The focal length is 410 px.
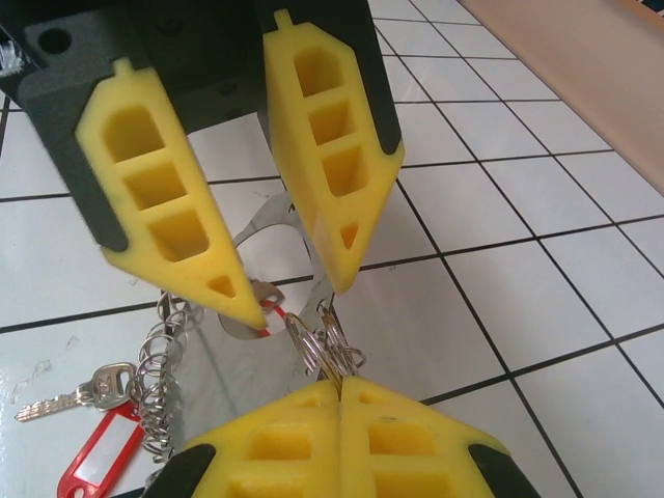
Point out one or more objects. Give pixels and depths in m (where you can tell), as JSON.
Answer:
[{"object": "split ring", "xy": [311, 337]}, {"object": "silvery key", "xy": [83, 394], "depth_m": 0.207}, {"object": "disc", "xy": [268, 216]}, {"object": "red tag", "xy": [99, 451], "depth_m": 0.194}]

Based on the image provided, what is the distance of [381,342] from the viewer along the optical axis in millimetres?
261

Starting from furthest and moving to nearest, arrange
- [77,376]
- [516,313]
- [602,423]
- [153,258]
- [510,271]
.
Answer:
[510,271], [516,313], [602,423], [77,376], [153,258]

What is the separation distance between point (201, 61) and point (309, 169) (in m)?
0.052

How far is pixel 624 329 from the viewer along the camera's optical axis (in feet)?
1.011

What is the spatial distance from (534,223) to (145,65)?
35.4 cm

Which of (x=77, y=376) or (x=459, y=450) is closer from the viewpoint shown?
(x=459, y=450)

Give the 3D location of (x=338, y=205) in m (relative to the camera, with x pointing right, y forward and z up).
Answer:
(0.002, 0.099, 0.011)

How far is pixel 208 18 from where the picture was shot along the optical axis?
4.10 inches

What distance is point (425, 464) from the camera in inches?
2.29

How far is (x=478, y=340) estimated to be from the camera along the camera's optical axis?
276 mm

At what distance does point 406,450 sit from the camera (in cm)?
7.2

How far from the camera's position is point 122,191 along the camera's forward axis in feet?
0.285

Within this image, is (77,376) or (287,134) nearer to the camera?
(287,134)

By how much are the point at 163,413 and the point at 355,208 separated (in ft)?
0.543

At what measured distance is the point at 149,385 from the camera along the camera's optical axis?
8.49 inches

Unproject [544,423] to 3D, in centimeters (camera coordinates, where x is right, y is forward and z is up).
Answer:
(13.0, 24.9, -10.5)
